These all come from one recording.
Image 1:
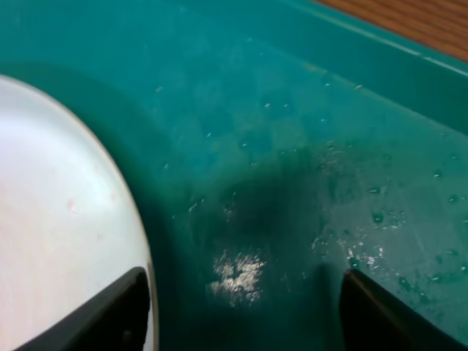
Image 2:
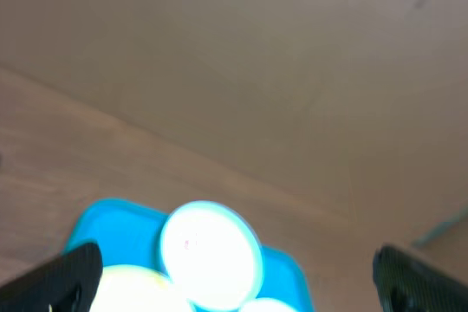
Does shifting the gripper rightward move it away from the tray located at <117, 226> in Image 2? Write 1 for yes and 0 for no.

1

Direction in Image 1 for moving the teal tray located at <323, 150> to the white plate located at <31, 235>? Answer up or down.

down

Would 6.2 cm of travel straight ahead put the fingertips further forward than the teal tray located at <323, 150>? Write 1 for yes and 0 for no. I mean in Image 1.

1

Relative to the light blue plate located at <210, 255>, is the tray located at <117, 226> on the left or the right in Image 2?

left

